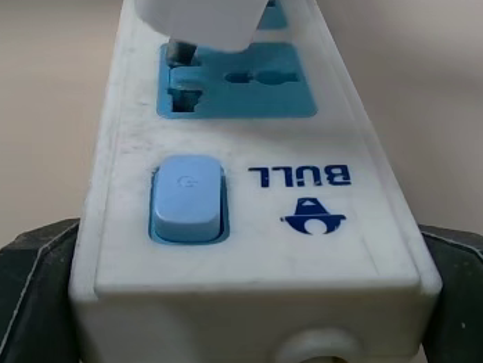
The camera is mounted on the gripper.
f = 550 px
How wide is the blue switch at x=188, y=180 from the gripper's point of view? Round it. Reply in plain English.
Something like 1 centimetre.

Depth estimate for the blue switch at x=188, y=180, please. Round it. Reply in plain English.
Its depth is about 9 centimetres.

